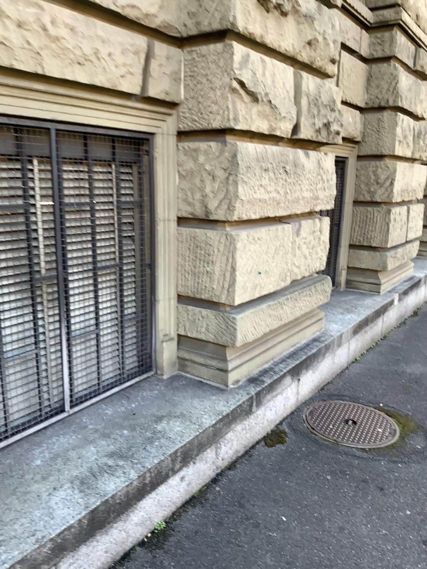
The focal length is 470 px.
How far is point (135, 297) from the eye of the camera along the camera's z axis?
295 cm

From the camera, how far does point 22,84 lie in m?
2.03

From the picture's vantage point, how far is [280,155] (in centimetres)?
308

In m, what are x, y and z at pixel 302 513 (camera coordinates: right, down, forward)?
(0.45, 1.17, 2.35)

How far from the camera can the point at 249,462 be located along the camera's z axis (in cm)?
275

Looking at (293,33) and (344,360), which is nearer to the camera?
(293,33)

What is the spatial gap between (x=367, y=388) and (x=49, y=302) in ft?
8.47

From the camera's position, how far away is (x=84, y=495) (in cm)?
192

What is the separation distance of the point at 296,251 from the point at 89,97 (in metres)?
1.86

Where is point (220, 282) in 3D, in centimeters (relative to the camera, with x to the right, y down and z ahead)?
(5, 2, 283)

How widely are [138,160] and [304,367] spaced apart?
208 centimetres

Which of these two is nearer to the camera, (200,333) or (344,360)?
(200,333)

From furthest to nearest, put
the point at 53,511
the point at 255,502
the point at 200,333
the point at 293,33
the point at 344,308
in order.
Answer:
the point at 344,308 → the point at 293,33 → the point at 200,333 → the point at 255,502 → the point at 53,511

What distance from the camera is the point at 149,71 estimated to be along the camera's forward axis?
8.37 ft

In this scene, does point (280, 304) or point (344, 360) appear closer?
point (280, 304)

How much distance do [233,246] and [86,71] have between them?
122 cm

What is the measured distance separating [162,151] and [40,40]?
0.94 meters

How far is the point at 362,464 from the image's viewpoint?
2777 millimetres

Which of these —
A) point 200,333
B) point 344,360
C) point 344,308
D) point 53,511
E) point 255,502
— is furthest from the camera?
point 344,308

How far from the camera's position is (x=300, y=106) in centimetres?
327

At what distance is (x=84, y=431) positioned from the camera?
240 cm

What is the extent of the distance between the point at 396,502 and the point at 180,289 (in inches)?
66.4

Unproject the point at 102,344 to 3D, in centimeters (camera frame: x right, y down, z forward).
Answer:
(-68, 41, 289)
